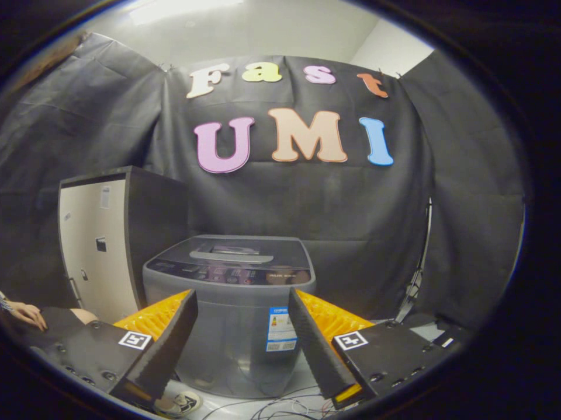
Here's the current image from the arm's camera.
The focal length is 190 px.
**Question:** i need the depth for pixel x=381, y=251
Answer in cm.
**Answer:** 77.5 centimetres.

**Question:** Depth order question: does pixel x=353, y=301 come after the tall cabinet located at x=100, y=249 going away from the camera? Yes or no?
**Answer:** Yes.

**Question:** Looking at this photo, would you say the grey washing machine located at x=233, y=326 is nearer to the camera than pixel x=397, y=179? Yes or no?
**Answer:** Yes.

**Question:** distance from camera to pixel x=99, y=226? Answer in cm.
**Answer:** 28.1 centimetres.

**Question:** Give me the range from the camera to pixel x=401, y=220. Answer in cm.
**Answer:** 77.0 centimetres.

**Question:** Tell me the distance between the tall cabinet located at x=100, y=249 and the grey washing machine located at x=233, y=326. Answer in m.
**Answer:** 0.360 metres.

